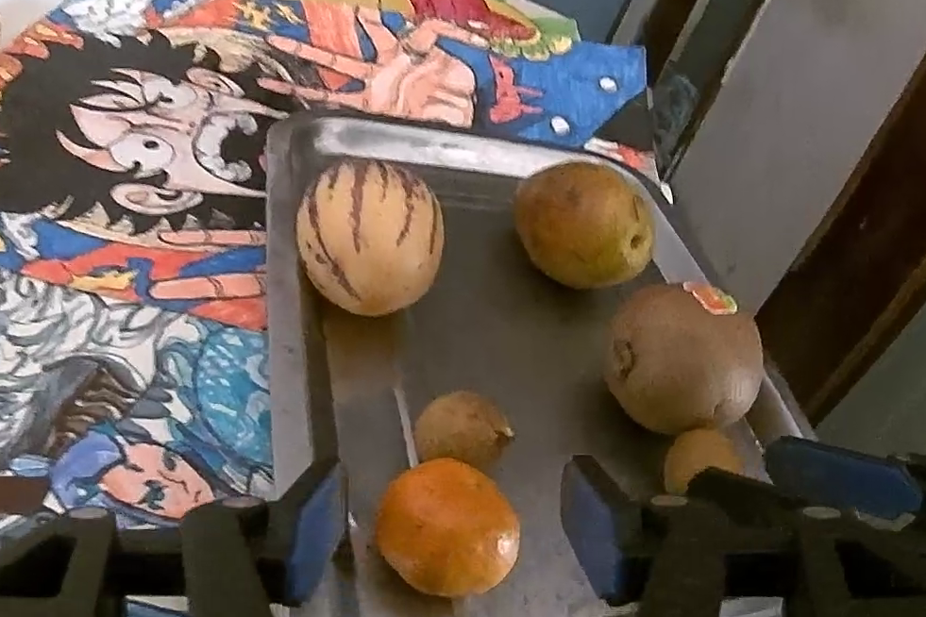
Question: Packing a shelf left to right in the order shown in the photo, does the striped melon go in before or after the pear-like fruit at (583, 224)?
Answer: before

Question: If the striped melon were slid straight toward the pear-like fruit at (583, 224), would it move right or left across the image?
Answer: right

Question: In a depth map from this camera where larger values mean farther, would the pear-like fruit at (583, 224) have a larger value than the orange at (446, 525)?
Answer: yes

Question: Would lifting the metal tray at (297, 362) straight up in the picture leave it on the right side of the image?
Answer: no

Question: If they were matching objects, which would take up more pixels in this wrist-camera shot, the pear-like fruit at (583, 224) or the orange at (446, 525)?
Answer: the orange

